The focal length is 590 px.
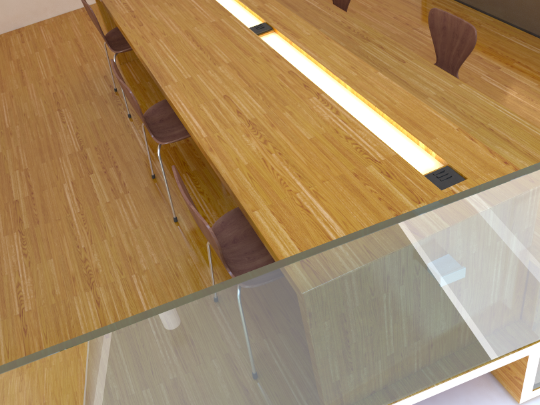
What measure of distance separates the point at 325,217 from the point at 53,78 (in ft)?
10.5

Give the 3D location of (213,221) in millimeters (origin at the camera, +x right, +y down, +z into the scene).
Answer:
(-264, 87, 2748)

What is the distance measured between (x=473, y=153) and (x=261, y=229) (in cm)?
70

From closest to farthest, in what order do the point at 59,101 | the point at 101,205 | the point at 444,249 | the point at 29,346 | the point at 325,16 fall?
the point at 444,249 → the point at 29,346 → the point at 101,205 → the point at 325,16 → the point at 59,101

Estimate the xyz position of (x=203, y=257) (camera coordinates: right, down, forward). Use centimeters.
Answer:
(-29, 24, 257)

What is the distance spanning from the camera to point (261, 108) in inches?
88.9

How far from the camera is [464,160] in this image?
182 cm

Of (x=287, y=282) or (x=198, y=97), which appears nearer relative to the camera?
(x=287, y=282)

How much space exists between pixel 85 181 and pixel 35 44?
7.33ft

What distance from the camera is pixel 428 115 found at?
203 cm

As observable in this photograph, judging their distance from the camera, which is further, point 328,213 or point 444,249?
point 328,213

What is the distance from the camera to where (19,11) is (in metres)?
5.14

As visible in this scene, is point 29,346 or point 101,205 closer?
point 29,346

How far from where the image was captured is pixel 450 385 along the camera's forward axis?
1.94 m

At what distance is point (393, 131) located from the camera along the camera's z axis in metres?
2.04

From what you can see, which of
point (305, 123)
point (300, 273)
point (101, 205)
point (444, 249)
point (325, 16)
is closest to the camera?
point (300, 273)

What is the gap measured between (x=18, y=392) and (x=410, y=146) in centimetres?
136

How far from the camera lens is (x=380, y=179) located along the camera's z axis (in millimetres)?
1817

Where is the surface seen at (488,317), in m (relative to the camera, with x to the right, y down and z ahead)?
(0.66, 0.35, 1.79)

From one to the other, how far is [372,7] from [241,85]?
9.83 feet

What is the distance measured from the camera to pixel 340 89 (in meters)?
2.31

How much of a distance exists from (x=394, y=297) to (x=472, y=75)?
276 cm

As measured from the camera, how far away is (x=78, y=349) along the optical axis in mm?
1304
